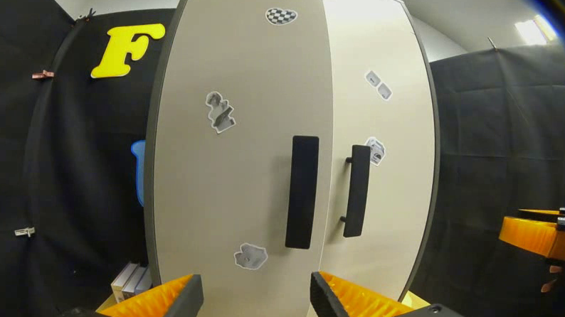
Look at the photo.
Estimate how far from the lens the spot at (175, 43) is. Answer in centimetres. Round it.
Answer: 32 cm.
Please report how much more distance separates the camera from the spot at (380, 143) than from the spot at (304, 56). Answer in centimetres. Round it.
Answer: 6 cm.
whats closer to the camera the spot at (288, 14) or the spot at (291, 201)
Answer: The spot at (291, 201).
